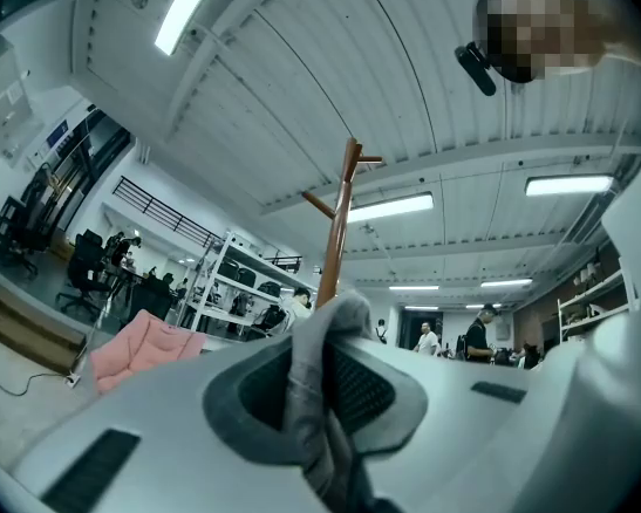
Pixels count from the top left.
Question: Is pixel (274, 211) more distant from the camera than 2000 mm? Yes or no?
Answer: yes

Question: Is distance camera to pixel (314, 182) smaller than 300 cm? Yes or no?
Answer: yes

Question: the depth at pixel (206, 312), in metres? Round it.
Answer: 1.58 m

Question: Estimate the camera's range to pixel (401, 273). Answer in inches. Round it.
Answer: 156 in

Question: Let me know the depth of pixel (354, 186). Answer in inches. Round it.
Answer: 72 in

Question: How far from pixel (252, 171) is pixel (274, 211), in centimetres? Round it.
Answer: 68 cm

